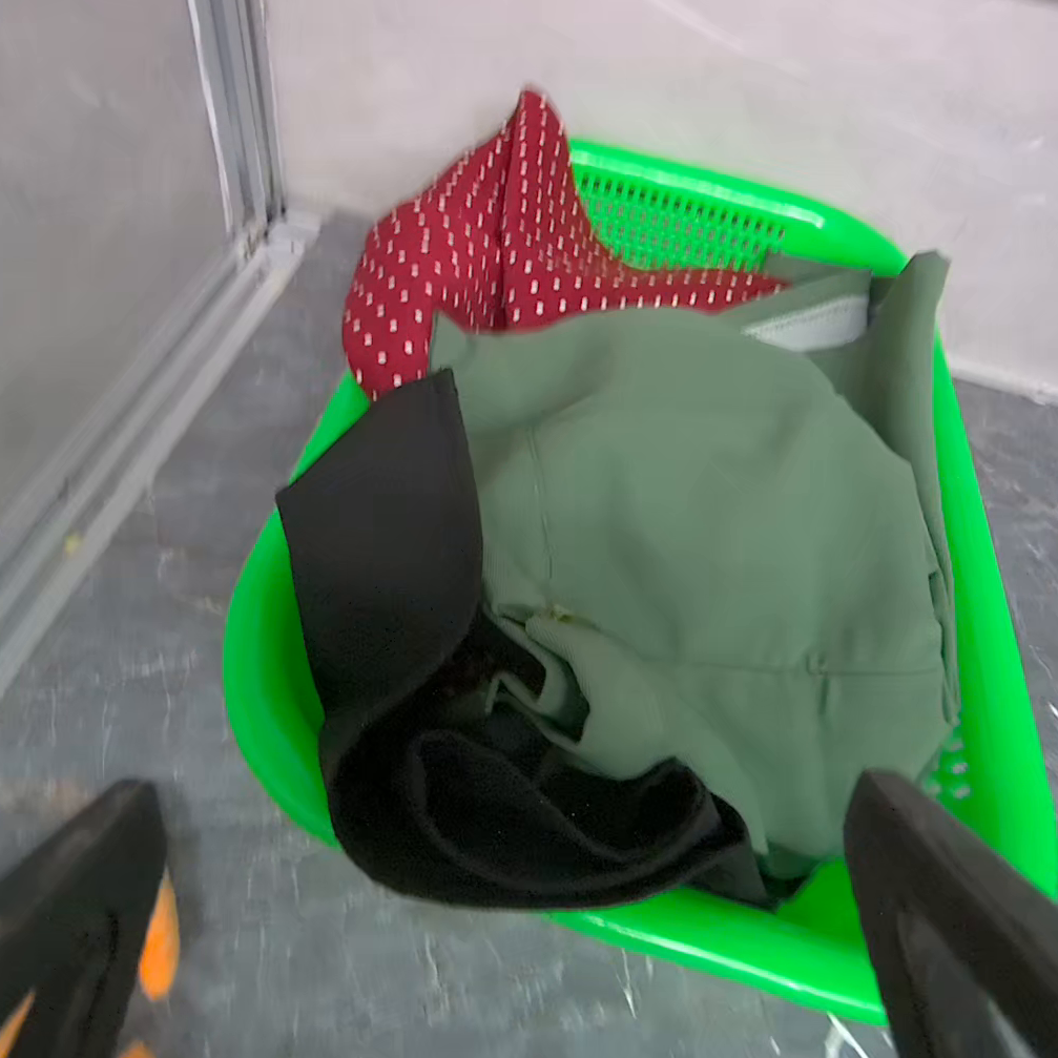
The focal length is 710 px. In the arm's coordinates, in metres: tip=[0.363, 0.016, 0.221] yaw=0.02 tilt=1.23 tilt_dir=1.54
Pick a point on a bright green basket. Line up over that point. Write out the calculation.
Bright green basket: pixel (671, 212)
Where the gripper would land: (432, 1015)
Gap right in the image ≈ 0.113 m
Gap up in the image ≈ 0.339 m
Image right, in the arm's axes = (cos(yaw), sin(yaw)) = (cos(0.02), sin(0.02)) = (1.000, 0.020)
Image up, in the arm's axes = (-sin(yaw), cos(yaw)) = (-0.020, 1.000)
Move = gap right · image right + gap up · image up = 0.113 · (1.000, 0.020) + 0.339 · (-0.020, 1.000) = (0.106, 0.341) m
Target = tip + move = (0.363, 0.016) + (0.106, 0.341) = (0.469, 0.357) m
Length of the move = √(0.106² + 0.341²) = 0.357 m
Lined up before the move (within 0.02 m)? 0.357 ≥ 0.02, so no
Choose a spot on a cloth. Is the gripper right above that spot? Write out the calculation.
Cloth: pixel (490, 252)
Where the gripper would land: (432, 1015)
Gap right in the image ≈ 0.007 m
Gap up in the image ≈ 0.277 m
Image right, in the arm's axes = (cos(yaw), sin(yaw)) = (cos(0.02), sin(0.02)) = (1.000, 0.020)
Image up, in the arm's axes = (-sin(yaw), cos(yaw)) = (-0.020, 1.000)
Move = gap right · image right + gap up · image up = 0.007 · (1.000, 0.020) + 0.277 · (-0.020, 1.000) = (0.001, 0.277) m
Target = tip + move = (0.363, 0.016) + (0.001, 0.277) = (0.364, 0.293) m
Length of the move = √(0.001² + 0.277²) = 0.277 m
Lined up (within 0.02 m)? 0.277 ≥ 0.02, so no
